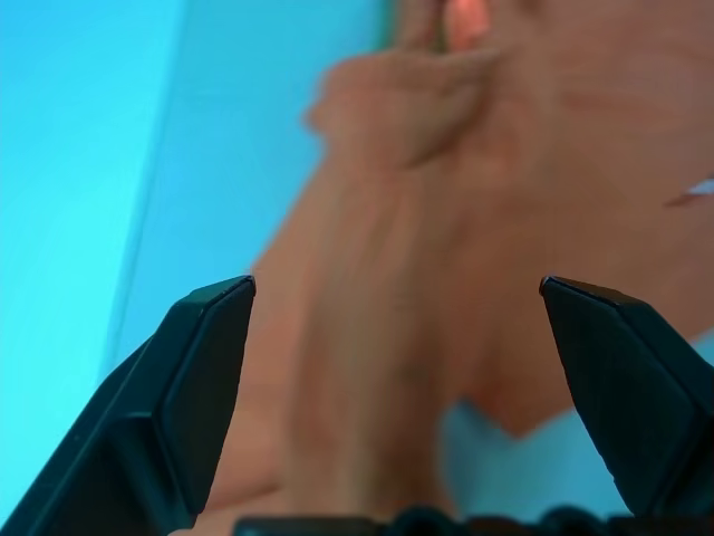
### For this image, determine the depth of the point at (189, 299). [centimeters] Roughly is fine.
8 centimeters.

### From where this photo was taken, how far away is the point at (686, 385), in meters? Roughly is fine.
0.06 meters.

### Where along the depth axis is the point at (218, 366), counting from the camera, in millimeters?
78 millimeters.

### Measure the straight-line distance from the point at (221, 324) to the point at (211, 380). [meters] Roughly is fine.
0.01 meters.

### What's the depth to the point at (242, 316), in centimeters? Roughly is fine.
10 centimeters.

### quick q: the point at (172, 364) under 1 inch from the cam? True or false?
False.

